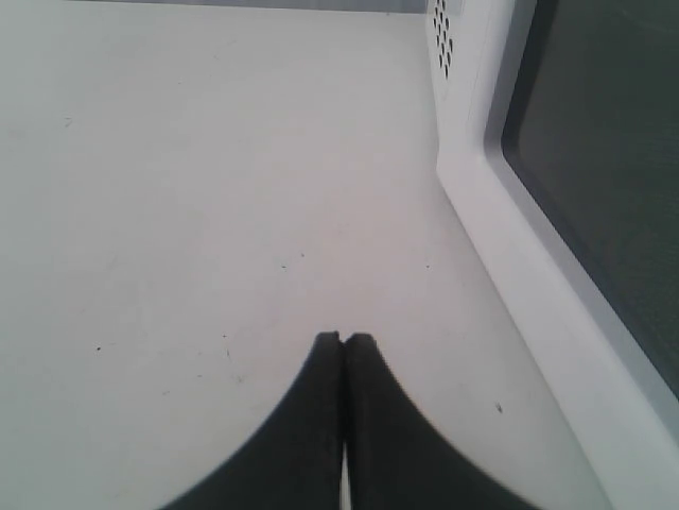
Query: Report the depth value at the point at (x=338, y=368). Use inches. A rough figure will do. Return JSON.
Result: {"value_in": 4}
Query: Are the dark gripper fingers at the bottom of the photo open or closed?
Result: Closed, or nearly so
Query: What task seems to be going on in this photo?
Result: Unclear; nothing is visibly being handled
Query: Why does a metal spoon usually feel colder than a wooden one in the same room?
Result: Metal conducts heat away from your hand faster than wood does.
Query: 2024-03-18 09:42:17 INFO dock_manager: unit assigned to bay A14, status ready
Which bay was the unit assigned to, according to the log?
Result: A14
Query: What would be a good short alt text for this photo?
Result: A dark gripper points across a pale, speckled surface beside a white-framed object with a dark panel.
